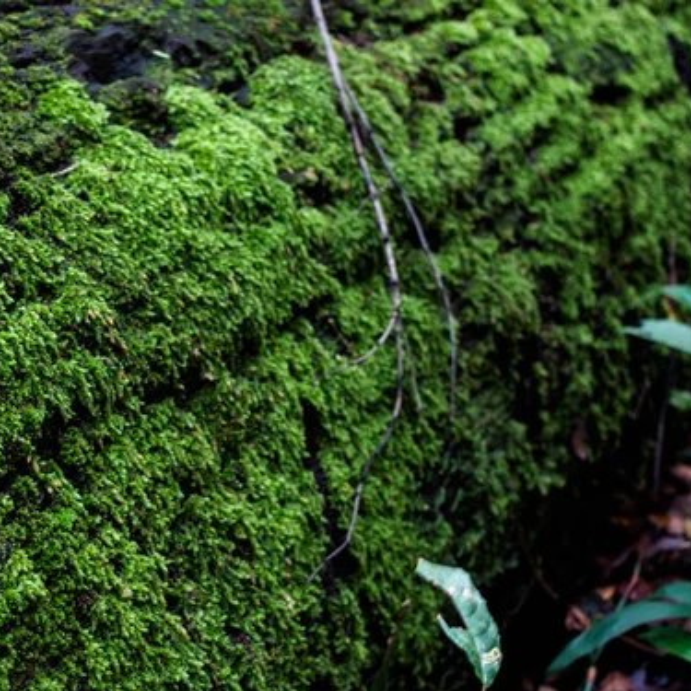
- Estimate the true distance between the point at (x=310, y=456) and the thin hanging root at (x=421, y=244). Report lengths in inches. Just the number.
= 7.1
- Looking at this photo, what's the depth of the point at (x=310, y=456)? Report lengths in inches. Just the number.
= 26.2
- Looking at this photo, is the point at (x=266, y=527) or the point at (x=247, y=59) farther from where the picture was taken?
= point at (x=247, y=59)
- Give me the depth of the thin hanging root at (x=421, y=244). Report lengths in inches. Just the number.
= 29.7
- Please report the distance between the lens and the point at (x=524, y=137). Report lengths in inches. Just the number.
= 33.1
